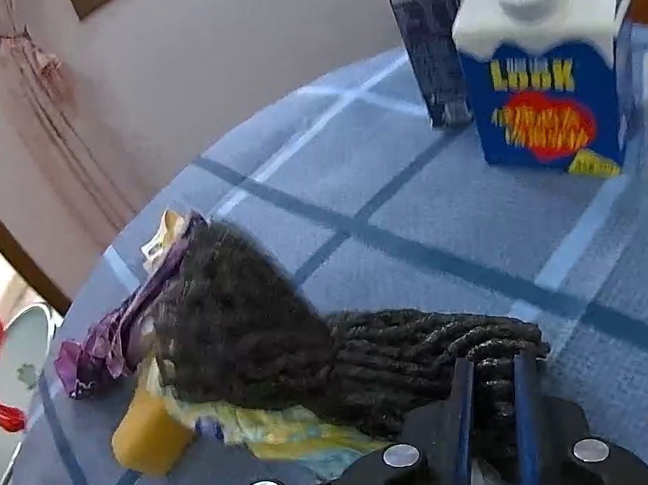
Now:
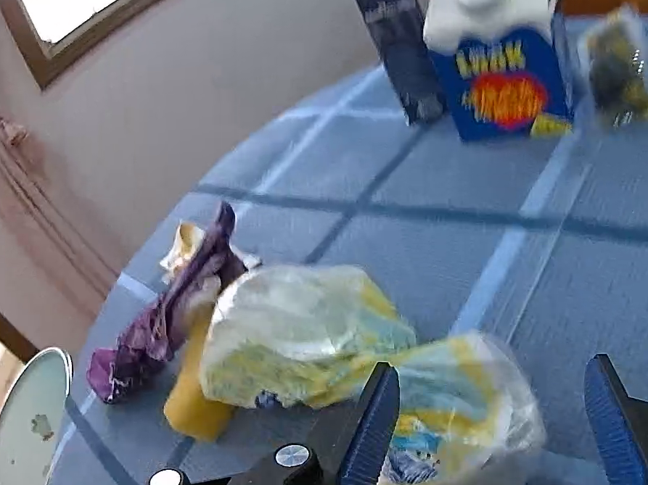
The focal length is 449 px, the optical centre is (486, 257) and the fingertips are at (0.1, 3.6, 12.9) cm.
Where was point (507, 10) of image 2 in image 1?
[560, 18]
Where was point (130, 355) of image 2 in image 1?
[91, 361]
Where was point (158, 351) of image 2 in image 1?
[114, 368]
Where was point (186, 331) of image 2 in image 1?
[142, 355]
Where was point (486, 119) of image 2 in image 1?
[519, 143]
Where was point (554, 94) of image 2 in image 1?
[604, 130]
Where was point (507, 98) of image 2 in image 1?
[547, 124]
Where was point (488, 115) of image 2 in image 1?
[522, 139]
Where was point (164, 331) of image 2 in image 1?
[120, 351]
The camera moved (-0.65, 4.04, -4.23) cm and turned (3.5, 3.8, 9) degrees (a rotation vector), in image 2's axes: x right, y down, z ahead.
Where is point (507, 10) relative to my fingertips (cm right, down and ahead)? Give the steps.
In image 1: (560, 18)
Lens distortion: too large to triangulate
Depth ≈ 21.3 cm
Right of the camera ≈ 1.1 cm
Down from the camera ≈ -13.1 cm
Offset = (right, down, depth) - fingertips = (1.1, -13.1, 21.3) - (0.1, 3.6, 12.9) = (1.0, -16.7, 8.4) cm
Between the fingers? no
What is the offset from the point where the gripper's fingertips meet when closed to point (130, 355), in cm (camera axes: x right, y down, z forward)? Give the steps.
In image 1: (91, 361)
Lens distortion: too large to triangulate
Depth ≈ 18.1 cm
Right of the camera ≈ -19.2 cm
Down from the camera ≈ 5.3 cm
Offset = (right, down, depth) - fingertips = (-19.2, 5.3, 18.1) - (0.1, 3.6, 12.9) = (-19.3, 1.7, 5.2) cm
Between the fingers? no
